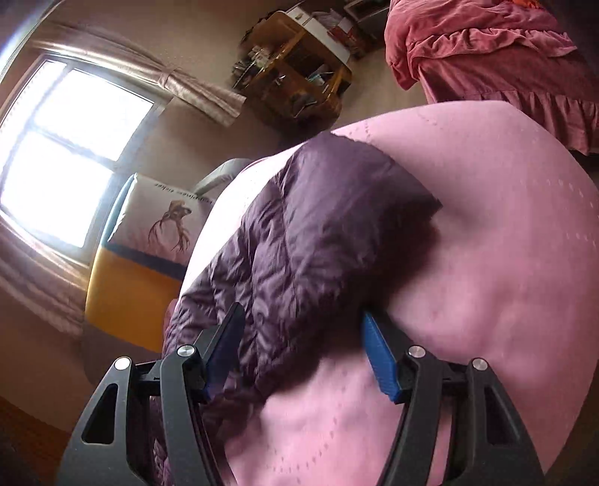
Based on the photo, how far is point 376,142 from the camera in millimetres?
187

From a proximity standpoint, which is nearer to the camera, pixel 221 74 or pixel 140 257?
pixel 140 257

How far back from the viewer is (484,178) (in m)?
0.104

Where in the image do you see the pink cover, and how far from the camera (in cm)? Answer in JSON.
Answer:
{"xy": [487, 262], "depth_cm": 9.2}

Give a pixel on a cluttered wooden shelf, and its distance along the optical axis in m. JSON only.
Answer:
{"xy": [296, 64], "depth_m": 1.306}

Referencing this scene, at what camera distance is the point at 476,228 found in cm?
10.2

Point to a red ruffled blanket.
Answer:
(505, 56)

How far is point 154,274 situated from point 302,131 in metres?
1.391

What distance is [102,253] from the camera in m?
0.794

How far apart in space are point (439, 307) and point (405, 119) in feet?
0.544

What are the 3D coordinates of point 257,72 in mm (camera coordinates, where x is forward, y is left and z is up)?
(1161, 275, 1161)

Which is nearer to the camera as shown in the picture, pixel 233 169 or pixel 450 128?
pixel 450 128

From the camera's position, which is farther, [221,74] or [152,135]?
[221,74]

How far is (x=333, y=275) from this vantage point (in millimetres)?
115

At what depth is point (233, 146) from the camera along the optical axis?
54.62 inches

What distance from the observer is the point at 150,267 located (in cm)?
89.1

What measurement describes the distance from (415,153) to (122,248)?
111.2cm

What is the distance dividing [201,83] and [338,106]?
905 mm

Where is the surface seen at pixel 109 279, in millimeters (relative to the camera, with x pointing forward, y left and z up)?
(798, 884, -136)

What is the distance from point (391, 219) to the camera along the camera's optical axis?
0.110 meters

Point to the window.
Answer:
(75, 150)
